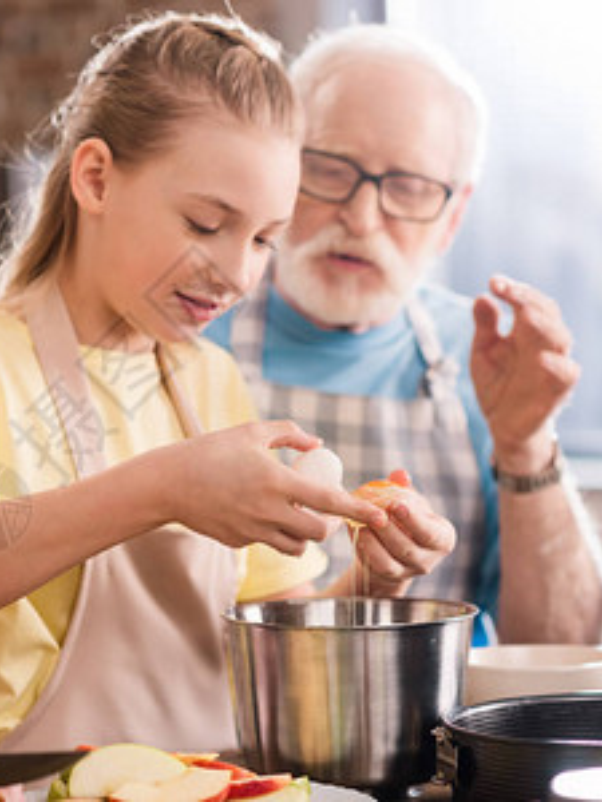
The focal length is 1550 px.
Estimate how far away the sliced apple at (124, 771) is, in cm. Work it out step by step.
Endpoints: (68, 793), (183, 763)
Real span ~ 8.2 cm
Span in pixels = sqrt((183 - 68)**2 + (793 - 763)**2) = 119 px
Depth = focal length * real span / span in pixels = 1550 * 8.2 / 119 = 106.8 cm
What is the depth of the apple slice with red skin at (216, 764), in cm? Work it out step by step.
Endpoints: (184, 756), (250, 778)
Real span ~ 5.0 cm
Span in pixels = sqrt((250 - 184)**2 + (778 - 756)**2) = 70 px
Depth = focal length * real span / span in pixels = 1550 * 5.0 / 70 = 110.7 cm
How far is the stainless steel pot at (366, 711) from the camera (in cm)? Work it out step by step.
Endpoints: (230, 692), (464, 692)
Real span ~ 17.2 cm
Span in pixels = 464 - 230 = 234 px
Depth = focal length * real span / span in pixels = 1550 * 17.2 / 234 = 113.9 cm
